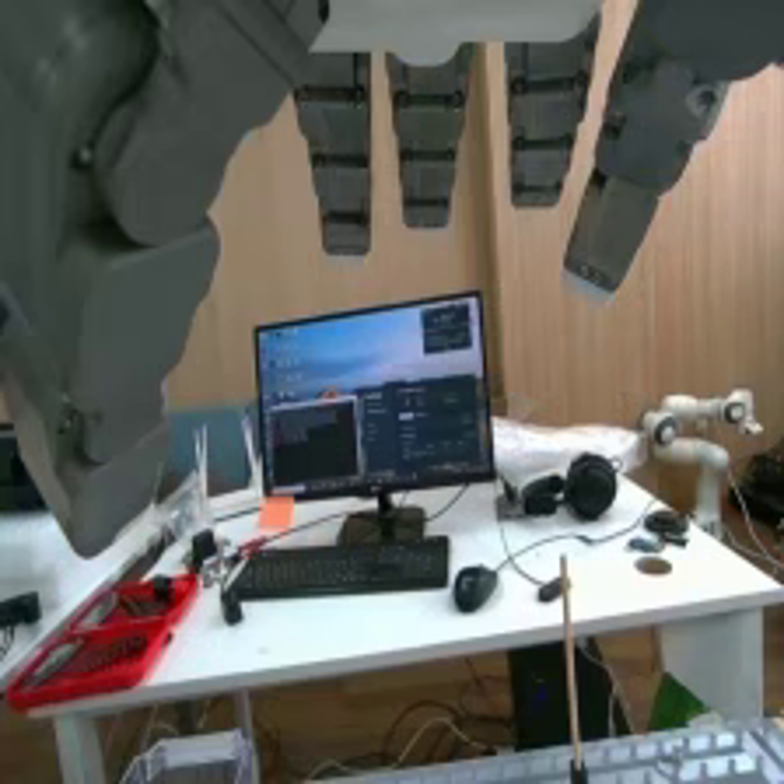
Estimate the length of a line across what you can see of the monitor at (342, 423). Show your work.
Real size ≈ 53.4 cm
Edges: (259, 430), (486, 412)
Size in the image = √((486 − 259)² + (430 − 412)²) = 228 px
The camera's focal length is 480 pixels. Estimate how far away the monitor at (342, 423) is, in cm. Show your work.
Distance from the camera = focal length × real size / size in the image = 480 × 53.4 / 228 = 112.4 cm
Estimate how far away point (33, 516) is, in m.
1.050
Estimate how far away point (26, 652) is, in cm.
87.2
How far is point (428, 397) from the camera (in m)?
1.091
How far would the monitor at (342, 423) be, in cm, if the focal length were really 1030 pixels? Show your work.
Distance from the camera = focal length × real size / size in the image = 1030 × 53.4 / 228 = 241.2 cm
